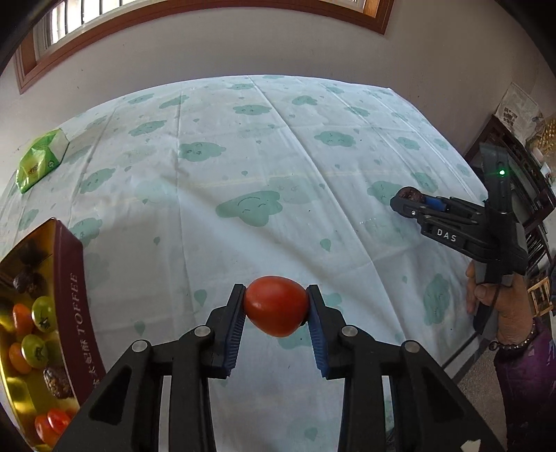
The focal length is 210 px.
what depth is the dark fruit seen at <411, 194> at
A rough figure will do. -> Somewhere near 22 cm.
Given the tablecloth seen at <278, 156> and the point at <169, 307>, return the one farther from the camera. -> That's the tablecloth seen at <278, 156>.
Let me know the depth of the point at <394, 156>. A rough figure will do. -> Approximately 31 cm.
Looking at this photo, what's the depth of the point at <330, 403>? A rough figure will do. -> 13 cm, roughly.
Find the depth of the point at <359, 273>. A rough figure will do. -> Roughly 19 cm.
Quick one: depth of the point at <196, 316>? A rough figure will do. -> Looks like 16 cm.
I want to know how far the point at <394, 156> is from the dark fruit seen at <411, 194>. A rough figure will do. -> They're about 13 cm apart.
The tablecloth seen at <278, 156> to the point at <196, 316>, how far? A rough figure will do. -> Around 21 cm.
